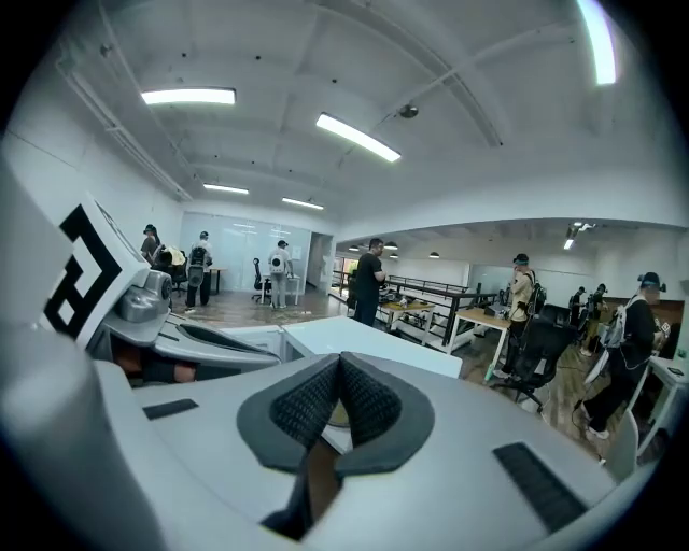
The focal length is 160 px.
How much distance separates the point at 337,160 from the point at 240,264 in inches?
158.02

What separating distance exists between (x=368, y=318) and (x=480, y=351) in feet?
7.473

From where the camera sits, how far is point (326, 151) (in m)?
3.018

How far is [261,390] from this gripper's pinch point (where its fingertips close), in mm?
58

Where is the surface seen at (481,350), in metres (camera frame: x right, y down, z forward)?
(2.507, 1.402, 2.243)

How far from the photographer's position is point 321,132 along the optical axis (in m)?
2.477

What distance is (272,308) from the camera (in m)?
3.574

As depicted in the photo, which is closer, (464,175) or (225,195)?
(464,175)

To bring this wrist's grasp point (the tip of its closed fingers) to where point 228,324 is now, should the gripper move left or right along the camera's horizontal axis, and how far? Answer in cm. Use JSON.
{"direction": "left", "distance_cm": 191.7}

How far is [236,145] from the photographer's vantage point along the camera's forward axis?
8.865 ft

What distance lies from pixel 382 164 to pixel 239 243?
4.575 m

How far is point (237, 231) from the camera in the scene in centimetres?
446.5

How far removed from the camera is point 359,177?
389.0 centimetres

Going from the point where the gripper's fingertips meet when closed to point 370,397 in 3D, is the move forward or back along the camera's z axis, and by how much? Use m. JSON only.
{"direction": "back", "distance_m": 0.032}

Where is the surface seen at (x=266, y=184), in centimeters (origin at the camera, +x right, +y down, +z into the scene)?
(-245.2, -283.4, 455.1)

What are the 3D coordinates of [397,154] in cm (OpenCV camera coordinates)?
(73.5, -159.5, 184.0)

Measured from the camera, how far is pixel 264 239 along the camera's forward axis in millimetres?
4810

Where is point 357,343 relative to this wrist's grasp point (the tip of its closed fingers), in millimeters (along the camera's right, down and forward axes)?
(47, 138, 308)

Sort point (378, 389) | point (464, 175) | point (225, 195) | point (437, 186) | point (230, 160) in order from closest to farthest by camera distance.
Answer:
point (378, 389) → point (464, 175) → point (437, 186) → point (230, 160) → point (225, 195)

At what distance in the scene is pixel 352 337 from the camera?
45.4 centimetres

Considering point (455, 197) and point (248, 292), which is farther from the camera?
point (248, 292)

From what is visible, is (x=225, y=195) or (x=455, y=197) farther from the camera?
(x=225, y=195)

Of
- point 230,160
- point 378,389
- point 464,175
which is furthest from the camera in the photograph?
point 230,160

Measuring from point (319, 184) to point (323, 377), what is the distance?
5.277 meters

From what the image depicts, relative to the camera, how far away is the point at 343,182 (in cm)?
428.4

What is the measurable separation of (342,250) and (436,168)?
394.0cm

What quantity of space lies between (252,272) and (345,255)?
3165 mm
